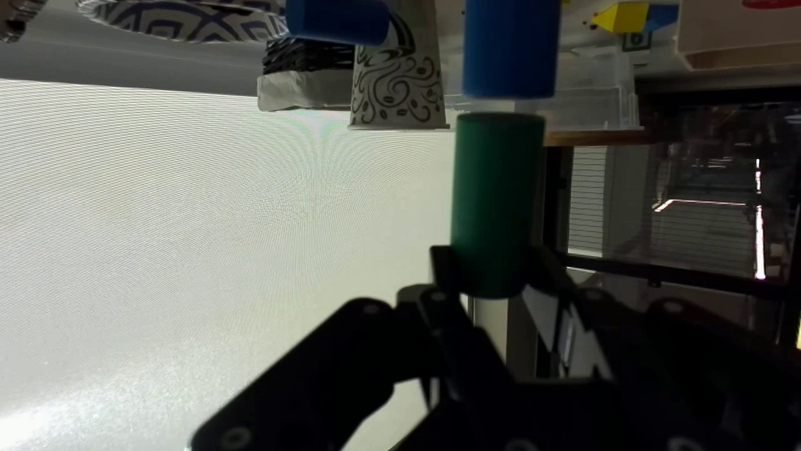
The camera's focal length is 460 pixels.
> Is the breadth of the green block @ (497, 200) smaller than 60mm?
yes
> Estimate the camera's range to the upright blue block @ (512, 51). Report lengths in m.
I'd estimate 0.133m.
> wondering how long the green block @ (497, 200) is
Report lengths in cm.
6.0cm.
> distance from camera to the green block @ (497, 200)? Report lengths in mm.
The green block @ (497, 200) sits about 143mm away.
